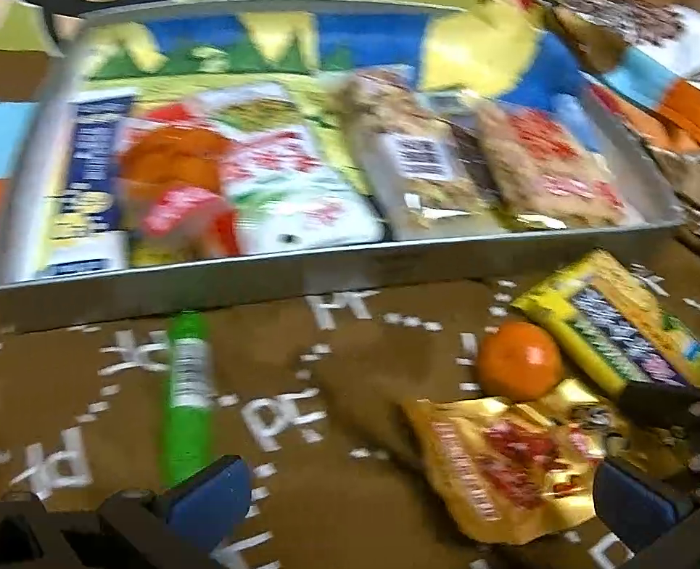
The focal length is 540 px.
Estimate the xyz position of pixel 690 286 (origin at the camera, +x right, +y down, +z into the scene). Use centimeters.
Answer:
(18.0, -0.2, 24.5)

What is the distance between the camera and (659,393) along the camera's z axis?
16.6 cm

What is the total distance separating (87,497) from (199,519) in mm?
69

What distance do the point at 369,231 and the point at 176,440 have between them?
0.445 feet

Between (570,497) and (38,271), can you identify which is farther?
(38,271)

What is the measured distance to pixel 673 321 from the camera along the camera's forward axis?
0.686 feet

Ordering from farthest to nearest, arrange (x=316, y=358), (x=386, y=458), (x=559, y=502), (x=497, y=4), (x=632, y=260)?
(x=497, y=4) → (x=632, y=260) → (x=316, y=358) → (x=386, y=458) → (x=559, y=502)

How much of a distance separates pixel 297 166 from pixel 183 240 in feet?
0.328

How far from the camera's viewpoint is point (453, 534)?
0.156m

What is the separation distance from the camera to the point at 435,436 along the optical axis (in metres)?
0.177

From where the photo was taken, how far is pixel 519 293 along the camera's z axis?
0.800ft

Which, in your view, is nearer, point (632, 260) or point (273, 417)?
point (273, 417)

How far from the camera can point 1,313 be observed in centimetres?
19.8

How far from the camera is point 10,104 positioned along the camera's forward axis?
275mm

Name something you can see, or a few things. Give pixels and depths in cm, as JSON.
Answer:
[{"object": "gold snack pouch", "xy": [513, 467], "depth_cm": 16.6}, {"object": "brown bed cover", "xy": [56, 408], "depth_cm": 17.8}]

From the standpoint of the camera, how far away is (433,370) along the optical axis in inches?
8.28

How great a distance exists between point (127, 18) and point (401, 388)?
1.093 ft

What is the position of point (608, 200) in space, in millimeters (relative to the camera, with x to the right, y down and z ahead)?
(140, -48, 269)
